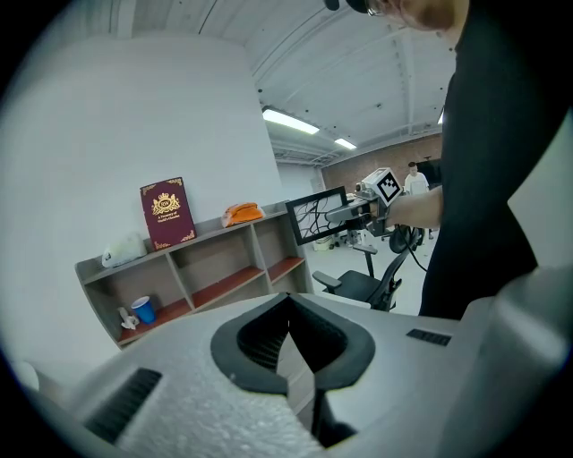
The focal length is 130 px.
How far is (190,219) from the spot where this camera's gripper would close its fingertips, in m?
0.452

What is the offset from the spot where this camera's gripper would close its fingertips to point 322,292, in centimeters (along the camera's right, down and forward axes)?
(22.0, 37.2, 68.0)

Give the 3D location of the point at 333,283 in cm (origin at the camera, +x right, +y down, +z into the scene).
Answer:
(31.4, 38.5, 84.2)

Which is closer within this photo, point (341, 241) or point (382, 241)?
point (382, 241)

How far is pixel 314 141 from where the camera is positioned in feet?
12.057

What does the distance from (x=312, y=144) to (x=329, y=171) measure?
6.184ft

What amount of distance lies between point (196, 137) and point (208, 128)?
0.275 ft

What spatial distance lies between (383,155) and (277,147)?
4000mm

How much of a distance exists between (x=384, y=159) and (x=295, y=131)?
3654mm

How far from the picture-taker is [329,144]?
3.949 meters

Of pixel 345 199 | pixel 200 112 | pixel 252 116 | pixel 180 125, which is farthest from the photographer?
pixel 252 116

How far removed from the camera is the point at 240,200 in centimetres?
62.7

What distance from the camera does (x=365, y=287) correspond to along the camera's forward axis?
3.288 feet

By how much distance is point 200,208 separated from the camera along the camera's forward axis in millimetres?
501

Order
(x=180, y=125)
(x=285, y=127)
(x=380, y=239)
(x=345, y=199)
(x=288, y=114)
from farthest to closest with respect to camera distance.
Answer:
1. (x=380, y=239)
2. (x=285, y=127)
3. (x=288, y=114)
4. (x=180, y=125)
5. (x=345, y=199)

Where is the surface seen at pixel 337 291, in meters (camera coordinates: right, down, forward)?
(0.436, 0.567, 1.066)

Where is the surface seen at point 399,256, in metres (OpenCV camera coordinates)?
(0.541, 0.145, 0.529)

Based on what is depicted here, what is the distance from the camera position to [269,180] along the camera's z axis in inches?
29.83

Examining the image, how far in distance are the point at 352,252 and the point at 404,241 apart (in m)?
2.508

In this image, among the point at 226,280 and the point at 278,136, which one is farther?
the point at 278,136

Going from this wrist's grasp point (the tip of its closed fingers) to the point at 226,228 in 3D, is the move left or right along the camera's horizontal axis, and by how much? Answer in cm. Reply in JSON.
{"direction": "left", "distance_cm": 22.3}

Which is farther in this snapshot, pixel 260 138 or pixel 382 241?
pixel 382 241

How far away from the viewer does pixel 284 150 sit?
12.626 ft

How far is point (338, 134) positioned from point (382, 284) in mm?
4303

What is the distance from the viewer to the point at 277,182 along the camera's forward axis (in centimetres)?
79.9

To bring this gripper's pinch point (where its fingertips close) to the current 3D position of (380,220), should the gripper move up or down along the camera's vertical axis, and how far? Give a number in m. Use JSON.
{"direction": "up", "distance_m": 0.068}

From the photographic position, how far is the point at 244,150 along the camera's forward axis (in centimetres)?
65.6
